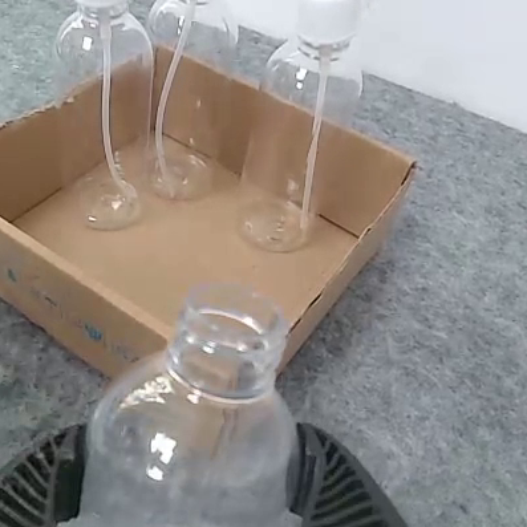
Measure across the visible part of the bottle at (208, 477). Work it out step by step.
Actual size ≈ 4.2 cm
Opposite edges: (88, 443), (286, 500)
Size in the image = √((286 − 88)² + (500 − 443)²) = 206 px
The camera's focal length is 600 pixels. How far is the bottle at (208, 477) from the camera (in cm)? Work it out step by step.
Depth = focal length × actual size ÷ size in the image = 600 × 4.2 ÷ 206 = 12.2 cm
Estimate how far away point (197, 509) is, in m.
0.12
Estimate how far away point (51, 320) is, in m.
0.25
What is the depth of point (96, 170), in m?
0.33
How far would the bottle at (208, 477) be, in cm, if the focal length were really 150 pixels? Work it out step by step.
Depth = focal length × actual size ÷ size in the image = 150 × 4.2 ÷ 206 = 3.1 cm
